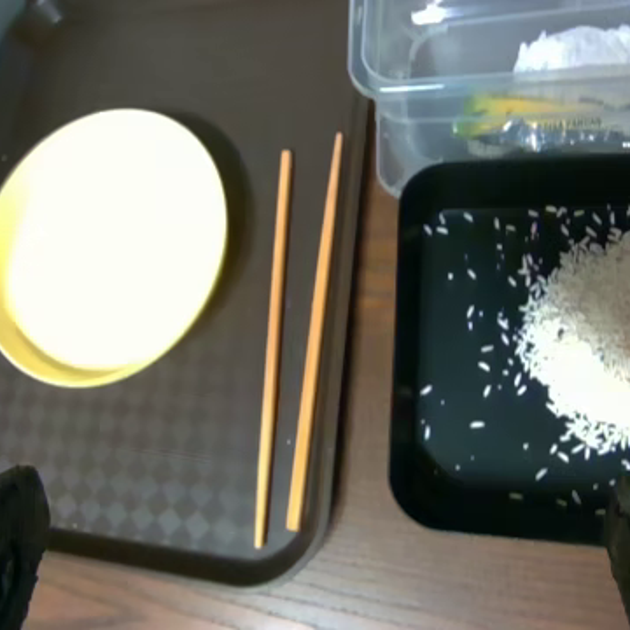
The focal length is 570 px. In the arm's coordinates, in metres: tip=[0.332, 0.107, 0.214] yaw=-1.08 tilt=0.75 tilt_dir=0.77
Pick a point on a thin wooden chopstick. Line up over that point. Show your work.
Thin wooden chopstick: at (307, 419)
Where the gripper would land: (422, 496)
Gap right in the image ~ -0.062 m
Gap up in the image ~ 0.041 m
Image right, in the arm's axes = (cos(yaw), sin(yaw)) = (cos(-1.08), sin(-1.08)) = (0.471, -0.882)
Image up, in the arm's axes = (-sin(yaw), cos(yaw)) = (0.882, 0.471)
Move = gap right * image right + gap up * image up = -0.062 * (0.471, -0.882) + 0.041 * (0.882, 0.471) = (0.007, 0.074) m
New position = tip + move = (0.332, 0.107) + (0.007, 0.074) = (0.339, 0.181) m
Distance to move = sqrt(0.007**2 + 0.074**2) = 0.074 m
Lined up to begin with (within 0.02 m)? 0.074 >= 0.02, so no
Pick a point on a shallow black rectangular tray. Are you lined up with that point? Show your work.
Shallow black rectangular tray: at (461, 466)
Where the gripper would land: (422, 496)
Gap right in the image ~ 0.021 m
Gap up in the image ~ 0.015 m
Image right, in the arm's axes = (cos(yaw), sin(yaw)) = (cos(-1.08), sin(-1.08)) = (0.471, -0.882)
Image up, in the arm's axes = (-sin(yaw), cos(yaw)) = (0.882, 0.471)
Move = gap right * image right + gap up * image up = 0.021 * (0.471, -0.882) + 0.015 * (0.882, 0.471) = (0.023, -0.011) m
New position = tip + move = (0.332, 0.107) + (0.023, -0.011) = (0.355, 0.096) m
Distance to move = sqrt(0.023**2 + (-0.011)**2) = 0.025 m
Lined up (within 0.02 m)? 0.025 >= 0.02, so no
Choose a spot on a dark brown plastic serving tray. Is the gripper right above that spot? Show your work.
Dark brown plastic serving tray: at (139, 447)
Where the gripper would land: (422, 496)
Gap right in the image ~ -0.170 m
Gap up in the image ~ 0.026 m
Image right, in the arm's axes = (cos(yaw), sin(yaw)) = (cos(-1.08), sin(-1.08)) = (0.471, -0.882)
Image up, in the arm's axes = (-sin(yaw), cos(yaw)) = (0.882, 0.471)
Move = gap right * image right + gap up * image up = -0.170 * (0.471, -0.882) + 0.026 * (0.882, 0.471) = (-0.057, 0.162) m
New position = tip + move = (0.332, 0.107) + (-0.057, 0.162) = (0.275, 0.269) m
Distance to move = sqrt((-0.057)**2 + 0.162**2) = 0.172 m
Lined up (within 0.02 m)? 0.172 >= 0.02, so no
